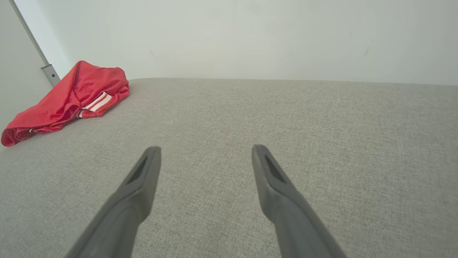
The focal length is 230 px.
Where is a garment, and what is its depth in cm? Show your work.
Location: (64, 101)
Edge pixels: (15, 144), (118, 67)
Size in the image = √((118 − 15)² + (144 − 67)²) = 129 px
Actual size ≈ 24.3 cm
Distance from the camera = focal length × actual size / size in the image = 230 × 24.3 / 129 = 43.3 cm
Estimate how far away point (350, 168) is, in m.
0.187
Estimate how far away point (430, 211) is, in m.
0.146
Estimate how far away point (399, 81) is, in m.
0.432
